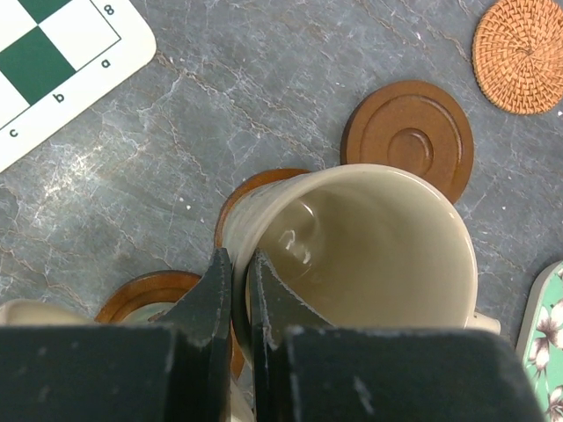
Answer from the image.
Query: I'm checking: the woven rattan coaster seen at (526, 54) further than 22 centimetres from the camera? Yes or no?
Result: yes
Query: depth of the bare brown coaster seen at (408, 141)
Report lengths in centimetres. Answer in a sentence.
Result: The distance between the lens and the bare brown coaster seen at (408, 141) is 30.3 centimetres.
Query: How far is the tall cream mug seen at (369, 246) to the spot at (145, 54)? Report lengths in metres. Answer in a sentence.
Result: The spot at (145, 54) lies at a distance from the tall cream mug seen at (369, 246) of about 0.191 metres.
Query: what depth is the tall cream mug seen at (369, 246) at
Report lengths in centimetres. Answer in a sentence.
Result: The distance from the camera to the tall cream mug seen at (369, 246) is 19.6 centimetres.
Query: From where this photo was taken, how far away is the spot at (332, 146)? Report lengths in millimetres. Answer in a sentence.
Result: The camera is separated from the spot at (332, 146) by 293 millimetres.
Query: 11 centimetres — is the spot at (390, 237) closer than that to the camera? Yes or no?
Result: no
